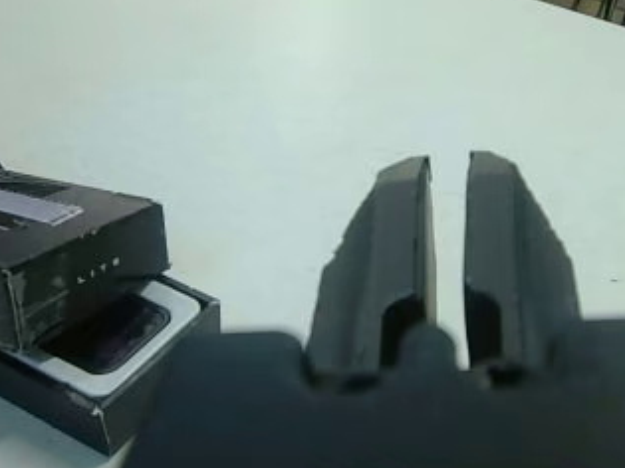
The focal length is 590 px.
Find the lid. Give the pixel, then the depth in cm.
(x=0, y=248), 17.6cm
